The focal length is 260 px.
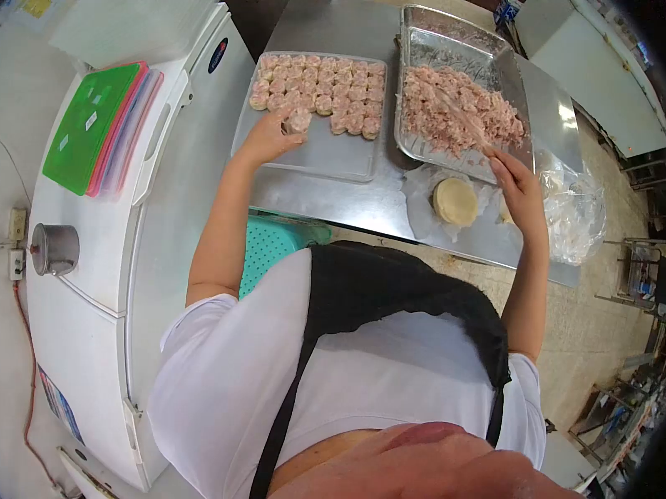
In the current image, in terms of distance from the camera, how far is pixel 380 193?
51.2 cm

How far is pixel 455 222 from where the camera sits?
0.47 meters

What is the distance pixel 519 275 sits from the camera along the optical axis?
1.017ft

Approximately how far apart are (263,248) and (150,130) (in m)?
0.48

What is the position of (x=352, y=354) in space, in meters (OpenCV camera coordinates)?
(0.017, 0.082, 0.188)

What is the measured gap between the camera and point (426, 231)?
0.50 meters

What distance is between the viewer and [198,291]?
1.059ft

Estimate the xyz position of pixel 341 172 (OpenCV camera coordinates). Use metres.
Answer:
(0.019, -0.158, 0.509)

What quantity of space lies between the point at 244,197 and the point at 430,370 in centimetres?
32.6

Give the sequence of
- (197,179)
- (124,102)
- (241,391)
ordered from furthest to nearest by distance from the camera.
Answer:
(197,179)
(124,102)
(241,391)

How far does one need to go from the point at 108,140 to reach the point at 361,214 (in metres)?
0.54

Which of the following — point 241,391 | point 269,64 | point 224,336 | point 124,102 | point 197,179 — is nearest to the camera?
point 241,391

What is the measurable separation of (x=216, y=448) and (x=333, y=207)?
458 mm

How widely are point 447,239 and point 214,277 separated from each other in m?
0.45

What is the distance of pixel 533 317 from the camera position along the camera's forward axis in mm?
276

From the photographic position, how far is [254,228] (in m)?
0.76

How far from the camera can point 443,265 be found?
1342 mm

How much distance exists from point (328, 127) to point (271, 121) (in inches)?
7.32

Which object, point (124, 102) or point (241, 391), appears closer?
point (241, 391)

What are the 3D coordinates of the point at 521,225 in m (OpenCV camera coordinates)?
(0.259, -0.032, 0.278)

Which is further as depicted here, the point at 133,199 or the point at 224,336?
the point at 133,199

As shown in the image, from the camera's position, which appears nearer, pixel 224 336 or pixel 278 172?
pixel 224 336

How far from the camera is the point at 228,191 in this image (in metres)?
0.34
